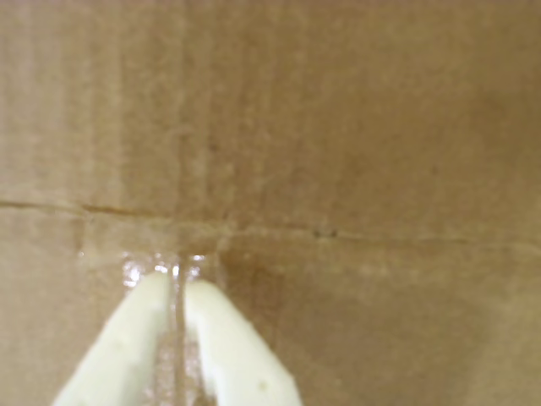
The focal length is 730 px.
[INFO] viewer distance to the spot at <247, 93>: 130 mm
[INFO] camera-to-spot at <25, 373> distance: 145 mm
[INFO] the spot at <503, 320> distance to camera: 143 mm
[INFO] the spot at <43, 315> depth from viewpoint: 142 mm
[INFO] estimated depth of the spot at <145, 148>: 134 mm
[INFO] the spot at <16, 98> depth (from camera): 132 mm
